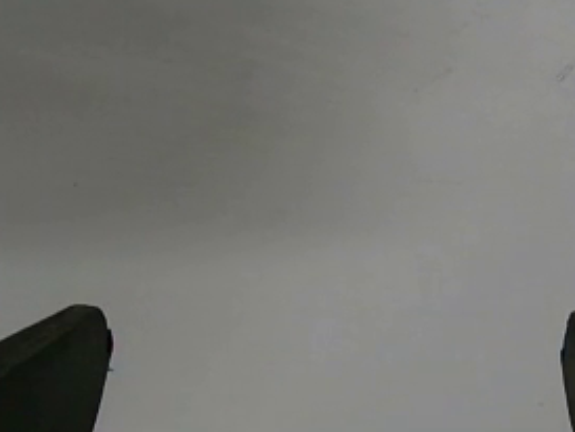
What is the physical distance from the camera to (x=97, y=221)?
25.4cm

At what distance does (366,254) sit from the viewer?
287mm

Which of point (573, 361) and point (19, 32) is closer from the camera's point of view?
point (573, 361)

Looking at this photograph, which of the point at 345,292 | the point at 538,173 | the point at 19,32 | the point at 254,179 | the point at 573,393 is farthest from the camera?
the point at 345,292

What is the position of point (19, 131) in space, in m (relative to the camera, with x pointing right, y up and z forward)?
(-0.071, 0.023, 0.228)

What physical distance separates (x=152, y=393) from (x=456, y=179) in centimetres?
14.2

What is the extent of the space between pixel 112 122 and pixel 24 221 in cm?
4.4

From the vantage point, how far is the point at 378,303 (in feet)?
1.004

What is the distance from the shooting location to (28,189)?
0.790ft

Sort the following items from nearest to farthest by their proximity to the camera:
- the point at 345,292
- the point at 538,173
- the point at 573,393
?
the point at 573,393 → the point at 538,173 → the point at 345,292

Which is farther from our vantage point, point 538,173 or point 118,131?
point 538,173

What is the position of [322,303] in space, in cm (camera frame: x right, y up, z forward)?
(1.3, -3.2, 30.0)

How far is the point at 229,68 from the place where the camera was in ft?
0.739

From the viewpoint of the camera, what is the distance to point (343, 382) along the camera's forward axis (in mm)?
337

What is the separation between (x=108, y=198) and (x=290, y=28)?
75mm

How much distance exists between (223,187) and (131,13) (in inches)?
2.52

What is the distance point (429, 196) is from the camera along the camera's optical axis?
27.3 cm

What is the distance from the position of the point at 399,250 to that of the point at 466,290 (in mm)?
40

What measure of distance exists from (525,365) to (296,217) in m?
0.150

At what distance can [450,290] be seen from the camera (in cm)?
30.9

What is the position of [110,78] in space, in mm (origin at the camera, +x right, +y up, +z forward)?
(-46, 36, 222)

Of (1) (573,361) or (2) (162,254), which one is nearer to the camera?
(1) (573,361)

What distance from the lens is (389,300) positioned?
306mm
